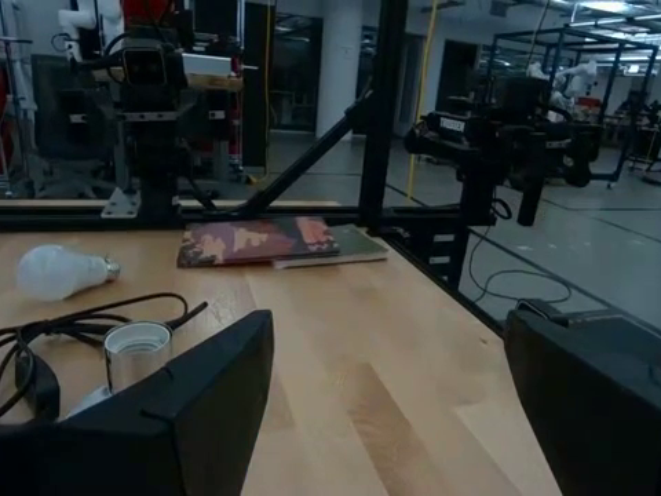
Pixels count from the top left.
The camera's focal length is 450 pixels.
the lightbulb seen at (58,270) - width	0.049 meters.
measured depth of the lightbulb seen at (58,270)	0.448 meters.
